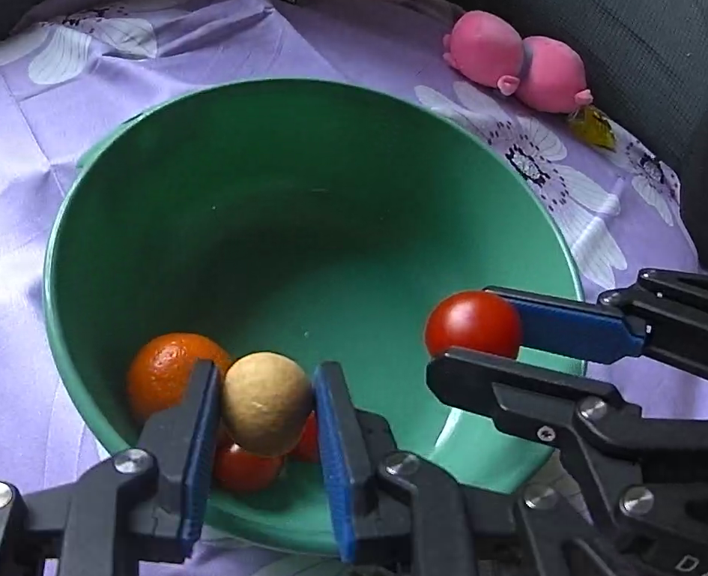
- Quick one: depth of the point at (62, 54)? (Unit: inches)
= 11.4
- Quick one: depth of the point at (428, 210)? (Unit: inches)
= 9.4
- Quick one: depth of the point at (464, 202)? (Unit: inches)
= 8.9
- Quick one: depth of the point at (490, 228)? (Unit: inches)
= 8.7
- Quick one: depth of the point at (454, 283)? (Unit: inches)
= 9.4
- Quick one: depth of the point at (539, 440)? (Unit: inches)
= 4.1
